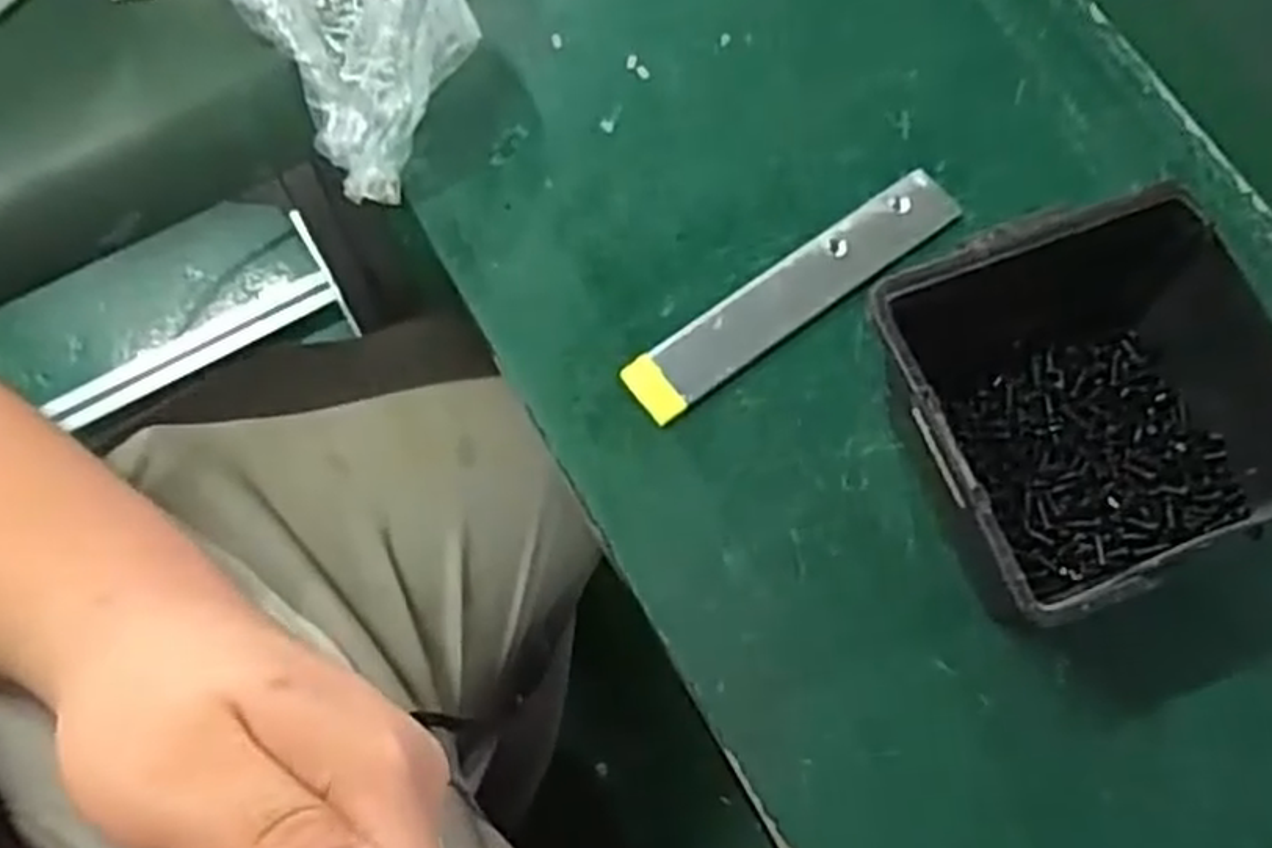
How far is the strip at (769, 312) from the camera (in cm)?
39.8
